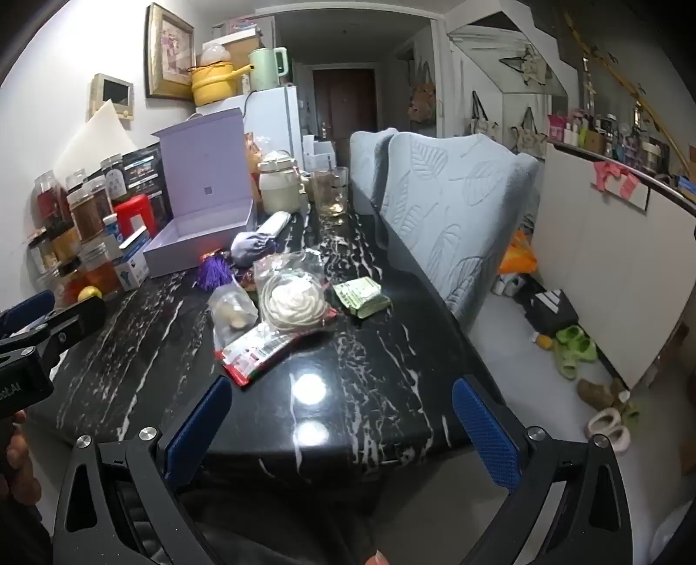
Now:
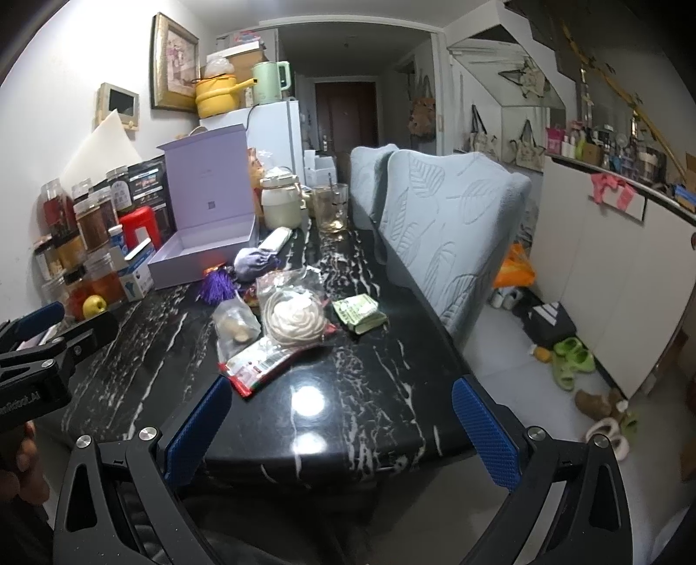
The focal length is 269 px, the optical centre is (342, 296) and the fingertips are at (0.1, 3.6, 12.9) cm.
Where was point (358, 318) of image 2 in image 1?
[360, 302]
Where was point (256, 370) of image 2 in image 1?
[254, 358]
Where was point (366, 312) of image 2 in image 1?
[368, 295]
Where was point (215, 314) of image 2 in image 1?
[210, 301]
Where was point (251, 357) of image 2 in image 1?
[248, 343]
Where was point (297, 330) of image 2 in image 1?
[296, 315]
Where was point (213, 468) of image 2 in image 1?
[209, 463]
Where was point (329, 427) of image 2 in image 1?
[331, 417]
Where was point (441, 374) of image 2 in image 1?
[448, 360]
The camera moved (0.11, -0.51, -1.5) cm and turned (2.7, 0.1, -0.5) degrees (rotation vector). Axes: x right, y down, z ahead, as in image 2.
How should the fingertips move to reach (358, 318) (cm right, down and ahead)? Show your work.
In image 1: (360, 302)
Lens distortion: small
Without the rotation = (360, 302) rotated by (-2.7, -0.1, 0.5) degrees = (359, 315)
Parallax in y = 315 - 318 = -3 px, too small to triangulate
Depth ≈ 32.2 cm
Right of the camera = (x - centre x) * depth / focal length = (358 - 342) * 32.2 / 269 = 1.9 cm
Down from the camera = (y - centre y) * depth / focal length = (318 - 296) * 32.2 / 269 = 2.6 cm
Offset = (right, down, depth) - fingertips = (1.9, 2.6, 32.2) - (0.1, 3.6, 12.9) = (1.8, -1.0, 19.3) cm
Between the fingers? no
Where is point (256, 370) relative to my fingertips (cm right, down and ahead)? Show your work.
In image 1: (254, 358)
Lens distortion: small
Without the rotation = (254, 358) rotated by (-2.7, -0.1, 0.5) degrees = (252, 371)
Parallax in x = 252 - 256 = -4 px, too small to triangulate
Depth ≈ 26.4 cm
Right of the camera ≈ -8.9 cm
Down from the camera ≈ 7.7 cm
Offset = (right, down, depth) - fingertips = (-8.9, 7.7, 26.4) - (0.1, 3.6, 12.9) = (-9.0, 4.1, 13.5) cm
Between the fingers? no
